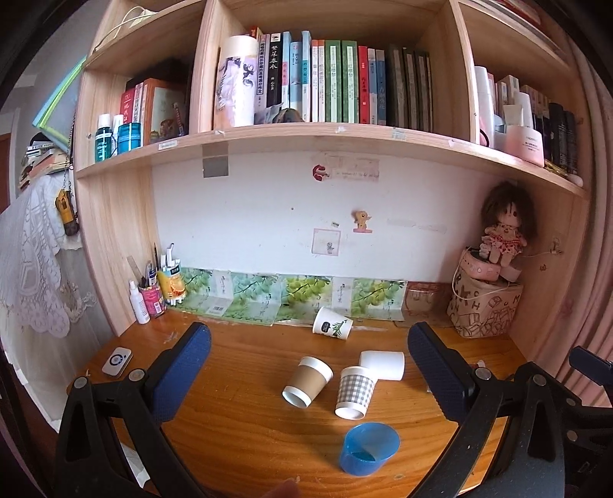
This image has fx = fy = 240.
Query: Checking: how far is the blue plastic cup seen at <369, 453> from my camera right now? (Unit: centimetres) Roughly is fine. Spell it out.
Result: twenty-seven centimetres
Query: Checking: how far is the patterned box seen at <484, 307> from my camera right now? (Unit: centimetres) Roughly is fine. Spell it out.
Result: forty-seven centimetres
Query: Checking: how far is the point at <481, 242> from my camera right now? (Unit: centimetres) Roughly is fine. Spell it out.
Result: fifty-six centimetres
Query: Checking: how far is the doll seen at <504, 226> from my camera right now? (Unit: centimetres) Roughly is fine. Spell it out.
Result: forty-six centimetres
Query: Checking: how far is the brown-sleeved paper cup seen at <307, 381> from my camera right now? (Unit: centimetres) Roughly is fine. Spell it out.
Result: thirty-seven centimetres
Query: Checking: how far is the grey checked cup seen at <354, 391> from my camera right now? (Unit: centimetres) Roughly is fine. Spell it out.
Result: thirty-five centimetres
